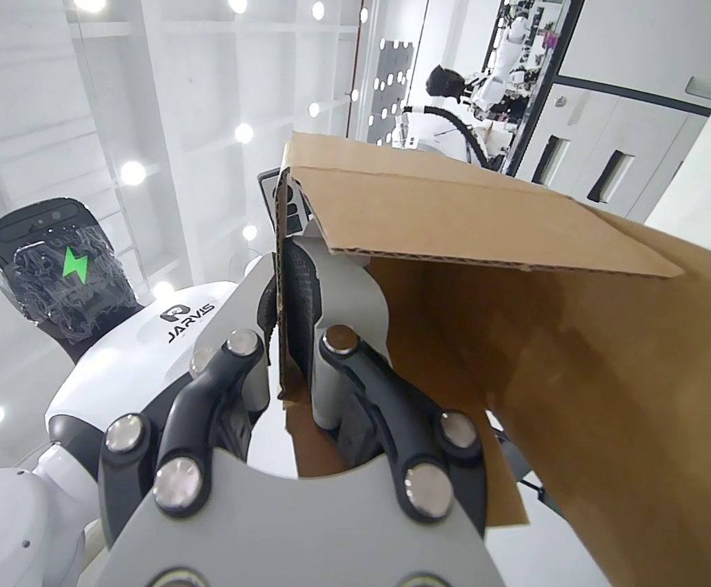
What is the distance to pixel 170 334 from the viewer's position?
0.347 meters

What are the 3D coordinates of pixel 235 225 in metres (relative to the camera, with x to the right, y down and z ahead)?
(-1.852, -1.001, 4.783)

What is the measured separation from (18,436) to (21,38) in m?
3.740

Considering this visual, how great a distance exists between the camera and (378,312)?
0.326ft

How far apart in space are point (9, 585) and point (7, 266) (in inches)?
13.87

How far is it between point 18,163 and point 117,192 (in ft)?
2.860

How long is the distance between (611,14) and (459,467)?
0.884 meters

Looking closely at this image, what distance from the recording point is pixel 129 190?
10.289ft

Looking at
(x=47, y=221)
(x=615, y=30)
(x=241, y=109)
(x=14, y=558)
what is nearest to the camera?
(x=14, y=558)

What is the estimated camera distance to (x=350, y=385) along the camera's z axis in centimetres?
8.0

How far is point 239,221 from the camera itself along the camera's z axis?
4.838m

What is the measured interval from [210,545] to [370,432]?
0.037 meters

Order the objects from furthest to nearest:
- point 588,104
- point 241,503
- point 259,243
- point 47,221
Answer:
point 259,243 > point 588,104 > point 47,221 > point 241,503

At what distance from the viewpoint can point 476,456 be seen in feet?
0.232

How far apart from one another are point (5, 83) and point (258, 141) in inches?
119.37

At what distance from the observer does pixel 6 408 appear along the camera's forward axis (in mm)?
2809

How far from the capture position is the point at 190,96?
335.9cm

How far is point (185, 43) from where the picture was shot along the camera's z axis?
3.096 meters

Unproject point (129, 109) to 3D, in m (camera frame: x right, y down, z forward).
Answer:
(-2.294, -1.849, 2.894)

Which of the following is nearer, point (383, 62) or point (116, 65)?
point (116, 65)

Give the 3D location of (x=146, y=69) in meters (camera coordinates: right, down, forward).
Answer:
(-2.016, -2.153, 2.733)

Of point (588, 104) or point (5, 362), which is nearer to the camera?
point (588, 104)

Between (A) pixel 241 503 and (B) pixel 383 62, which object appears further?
(B) pixel 383 62
